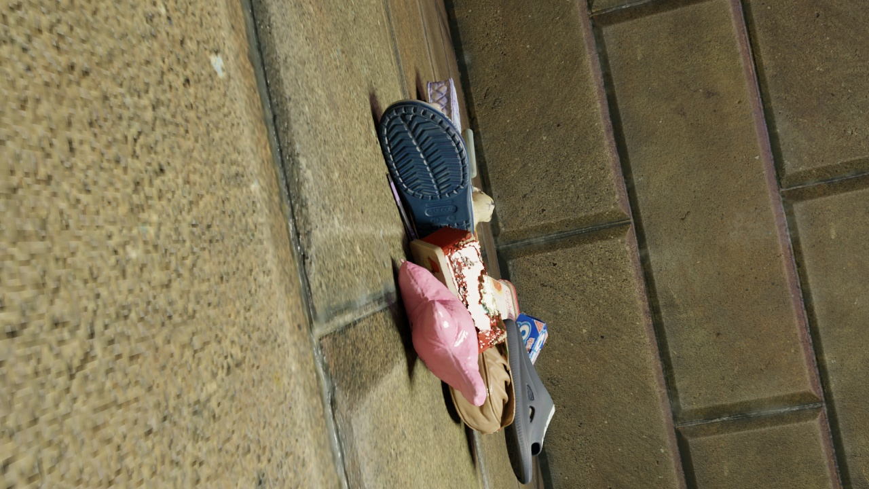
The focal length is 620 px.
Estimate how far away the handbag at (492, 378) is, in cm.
95.6
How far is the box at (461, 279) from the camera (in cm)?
84.7
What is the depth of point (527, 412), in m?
0.977
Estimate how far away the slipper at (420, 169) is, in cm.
86.2
